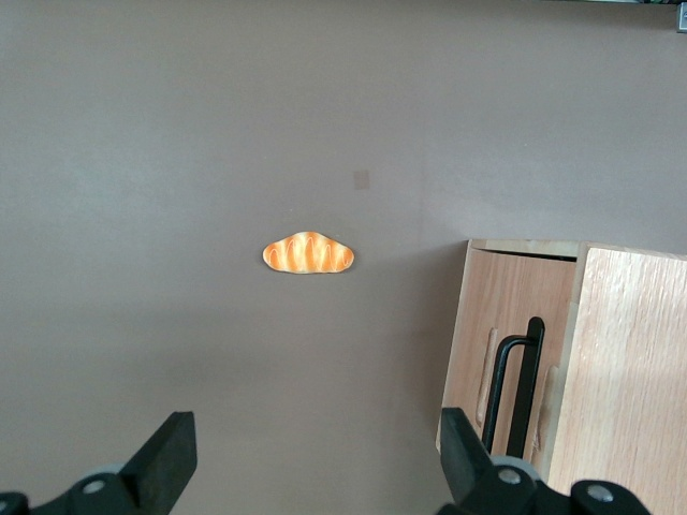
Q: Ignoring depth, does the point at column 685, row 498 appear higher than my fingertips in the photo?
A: Nope.
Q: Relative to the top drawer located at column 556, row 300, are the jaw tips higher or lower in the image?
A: Lower.
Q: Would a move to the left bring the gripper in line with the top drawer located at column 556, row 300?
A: Nope.
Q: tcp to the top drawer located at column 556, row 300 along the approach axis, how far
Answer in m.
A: 0.207 meters.
